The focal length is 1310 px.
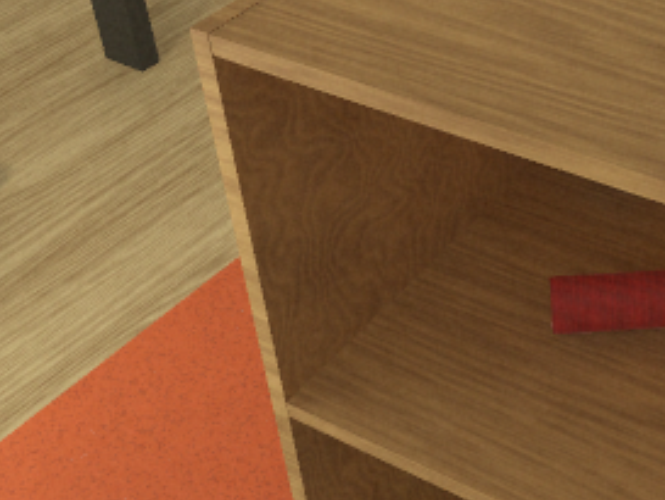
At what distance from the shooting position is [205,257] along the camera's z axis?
7.329 feet

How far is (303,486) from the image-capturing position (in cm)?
59.3

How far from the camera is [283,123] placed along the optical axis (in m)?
0.500

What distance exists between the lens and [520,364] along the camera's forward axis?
557mm

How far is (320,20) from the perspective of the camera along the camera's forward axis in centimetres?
45.2
